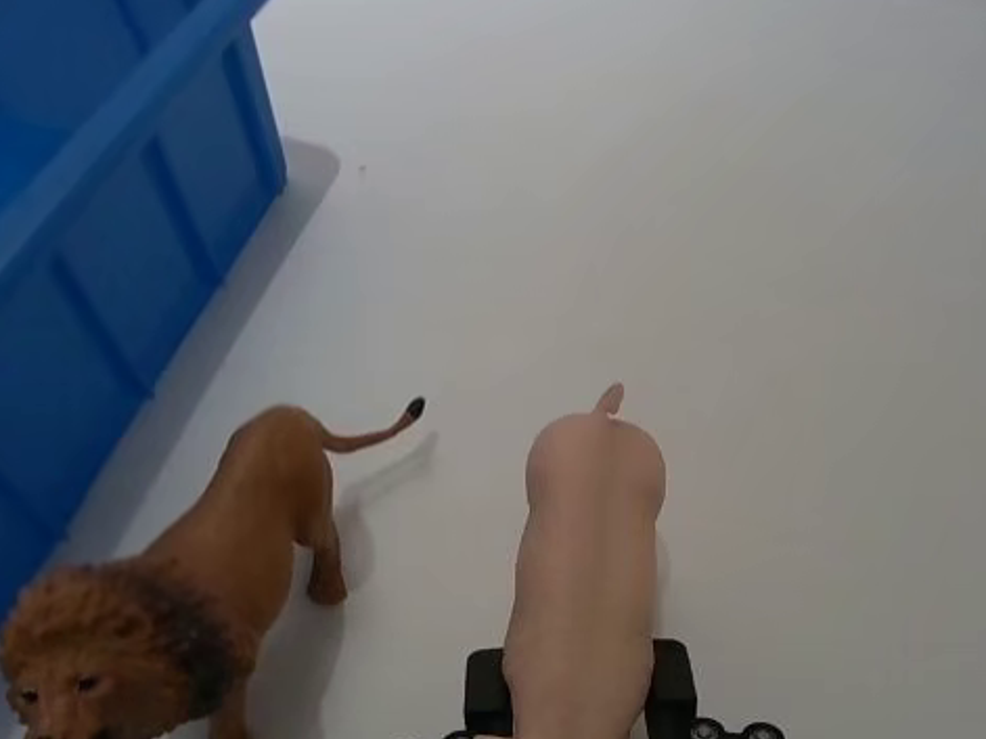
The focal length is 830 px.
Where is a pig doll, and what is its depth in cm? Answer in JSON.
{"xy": [589, 528], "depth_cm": 15.7}
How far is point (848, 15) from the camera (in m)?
0.365
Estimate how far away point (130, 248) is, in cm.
21.2
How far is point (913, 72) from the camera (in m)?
0.340
